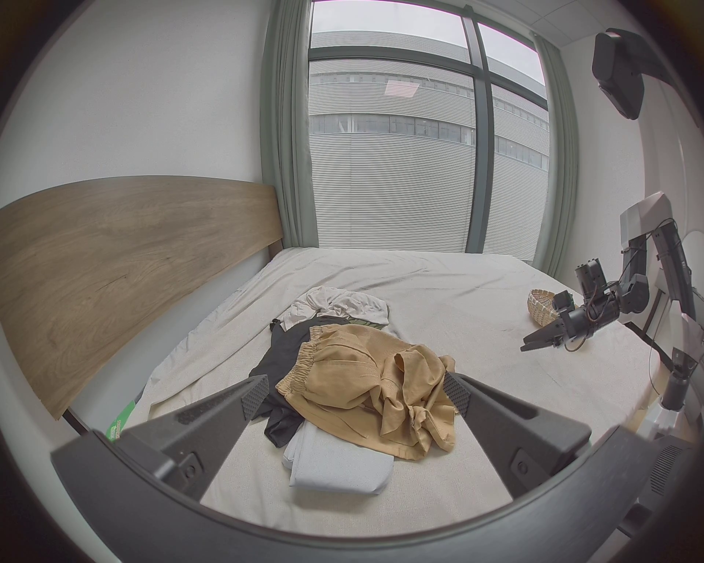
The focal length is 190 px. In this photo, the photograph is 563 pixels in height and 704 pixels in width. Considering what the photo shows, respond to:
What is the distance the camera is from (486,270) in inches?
40.54

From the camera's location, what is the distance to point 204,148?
0.569m

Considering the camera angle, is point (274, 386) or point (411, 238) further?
point (411, 238)

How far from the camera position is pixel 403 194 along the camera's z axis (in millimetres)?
1381

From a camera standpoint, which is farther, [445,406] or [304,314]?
[304,314]

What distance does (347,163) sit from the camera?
1293 mm

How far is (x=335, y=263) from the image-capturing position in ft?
3.521

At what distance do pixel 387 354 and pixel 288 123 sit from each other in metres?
1.452

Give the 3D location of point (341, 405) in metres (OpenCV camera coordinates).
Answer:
(-0.017, 0.191, 0.265)

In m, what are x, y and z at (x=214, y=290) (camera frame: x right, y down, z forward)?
(-0.568, 0.035, 0.681)

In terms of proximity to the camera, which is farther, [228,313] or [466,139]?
[466,139]

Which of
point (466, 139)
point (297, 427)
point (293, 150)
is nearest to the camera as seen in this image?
point (297, 427)

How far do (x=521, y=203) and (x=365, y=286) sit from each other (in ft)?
5.561

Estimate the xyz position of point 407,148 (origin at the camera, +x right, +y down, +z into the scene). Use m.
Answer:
(0.419, -1.023, 1.244)

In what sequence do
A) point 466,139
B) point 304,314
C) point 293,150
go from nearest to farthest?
point 304,314 < point 293,150 < point 466,139

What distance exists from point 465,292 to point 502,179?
1.273 meters

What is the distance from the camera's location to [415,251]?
53.74 inches

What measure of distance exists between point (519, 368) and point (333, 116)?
1.763 m

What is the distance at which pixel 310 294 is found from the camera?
60.1cm

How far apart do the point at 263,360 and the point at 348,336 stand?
20.8 cm

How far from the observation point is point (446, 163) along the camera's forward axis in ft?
4.201

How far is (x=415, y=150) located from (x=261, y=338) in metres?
1.582

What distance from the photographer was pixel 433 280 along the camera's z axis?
2.829 ft
